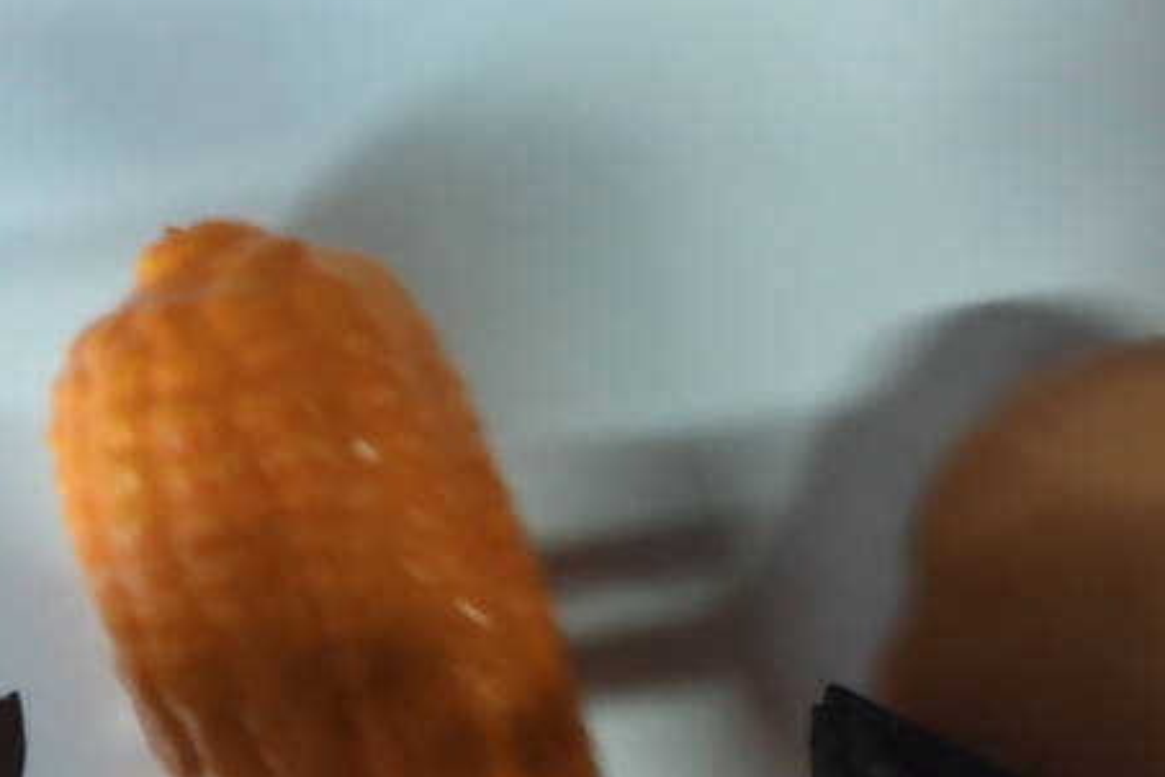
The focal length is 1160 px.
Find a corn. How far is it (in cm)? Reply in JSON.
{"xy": [356, 701], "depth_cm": 11.0}
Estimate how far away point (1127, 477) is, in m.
0.130
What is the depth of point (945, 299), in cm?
17.7
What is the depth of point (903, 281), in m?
0.176
